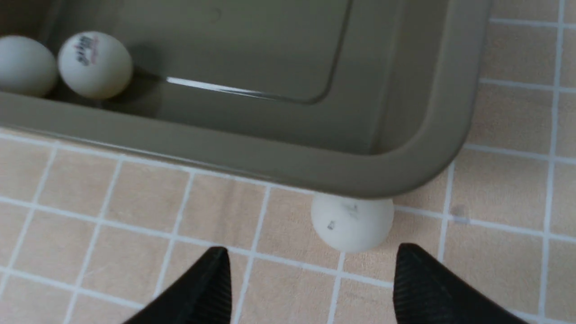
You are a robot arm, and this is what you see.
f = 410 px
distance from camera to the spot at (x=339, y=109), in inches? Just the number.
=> 9.1
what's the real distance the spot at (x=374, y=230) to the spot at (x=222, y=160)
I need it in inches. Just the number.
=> 3.6
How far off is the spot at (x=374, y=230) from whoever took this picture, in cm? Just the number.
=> 19.8
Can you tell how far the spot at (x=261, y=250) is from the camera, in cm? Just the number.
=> 21.7
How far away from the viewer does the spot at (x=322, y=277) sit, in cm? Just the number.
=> 20.8
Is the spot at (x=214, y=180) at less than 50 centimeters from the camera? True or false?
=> true
